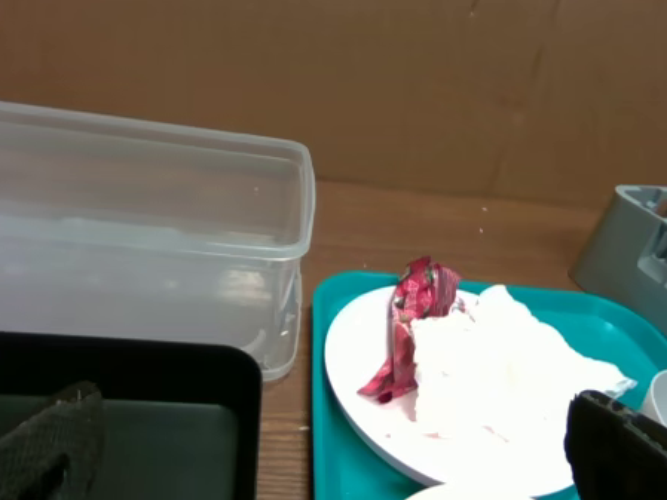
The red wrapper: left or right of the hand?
right

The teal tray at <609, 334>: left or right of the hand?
right

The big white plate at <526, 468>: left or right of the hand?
right

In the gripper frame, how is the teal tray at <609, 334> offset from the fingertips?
23.9 centimeters right, 19.0 centimeters down, 27.2 centimeters forward

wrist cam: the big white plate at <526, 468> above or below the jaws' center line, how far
17.4 centimeters down

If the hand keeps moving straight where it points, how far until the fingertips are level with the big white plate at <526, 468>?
12.4 centimeters

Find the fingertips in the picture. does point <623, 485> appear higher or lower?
lower

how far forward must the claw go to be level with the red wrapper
24.0 centimeters

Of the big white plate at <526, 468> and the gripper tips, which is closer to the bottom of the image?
the big white plate at <526, 468>

